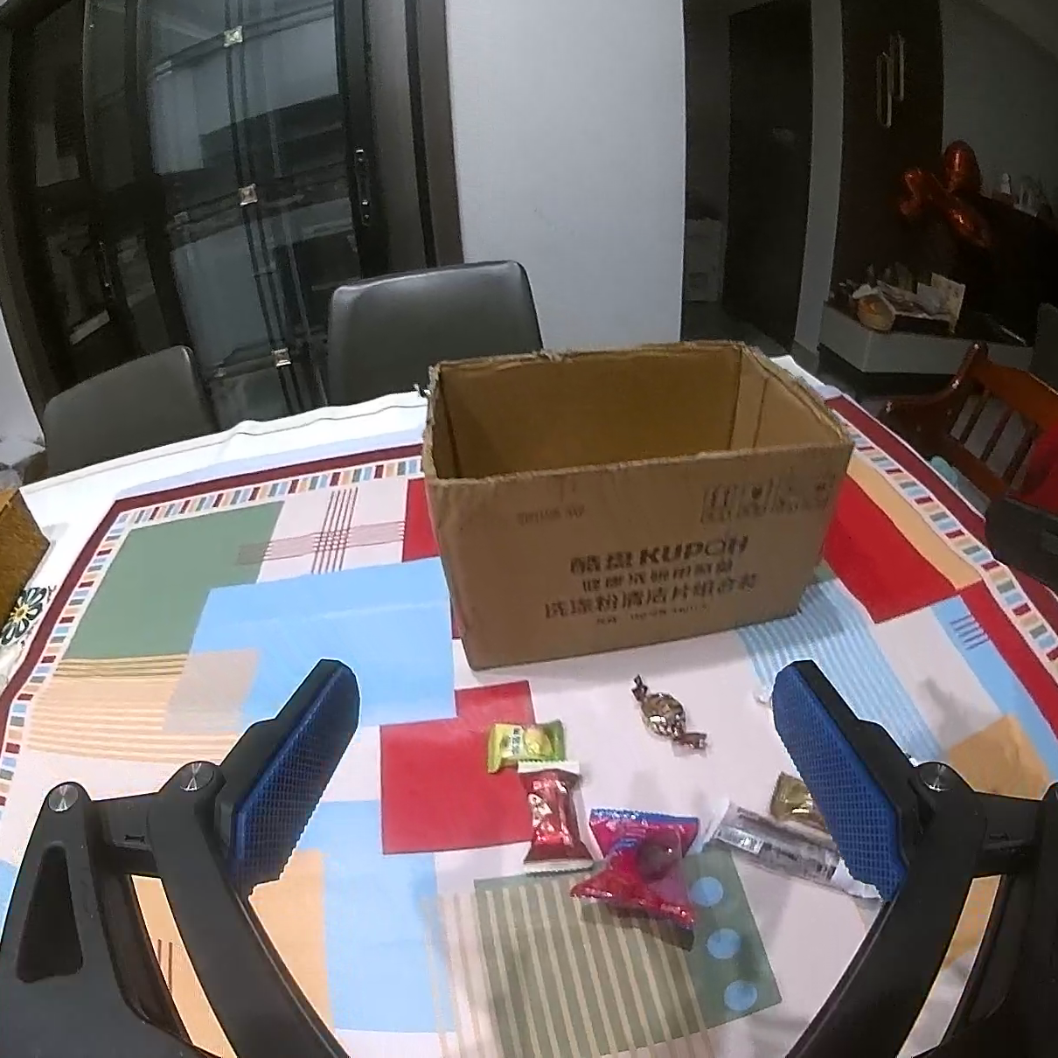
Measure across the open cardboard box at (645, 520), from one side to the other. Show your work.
True span ≈ 20.5 cm
Edge pixels: (624, 348), (660, 642)
Span in the image = √((660 - 624)² + (642 - 348)²) = 296 px
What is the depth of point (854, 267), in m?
2.133
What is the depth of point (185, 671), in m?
0.327
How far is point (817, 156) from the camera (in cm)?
199.6
